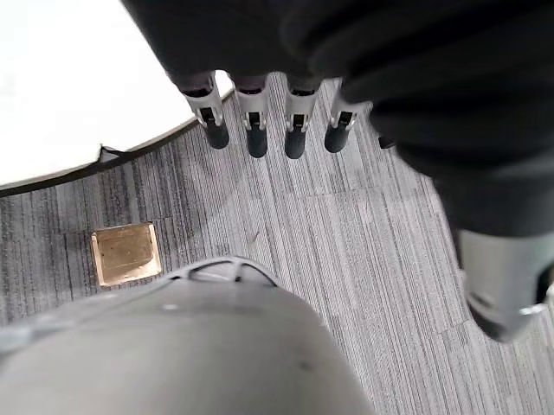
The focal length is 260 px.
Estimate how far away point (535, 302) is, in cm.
7.5
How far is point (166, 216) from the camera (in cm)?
51.4
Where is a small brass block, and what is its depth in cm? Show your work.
Location: (126, 254)
Endpoints: (121, 226), (131, 281)
Apparent size = √((131 - 121)² + (281 - 226)²) = 56 px
True size ≈ 10.0 cm
Depth = focal length · true size / apparent size = 260 · 10.0 / 56 = 46.4 cm
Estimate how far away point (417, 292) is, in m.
0.720
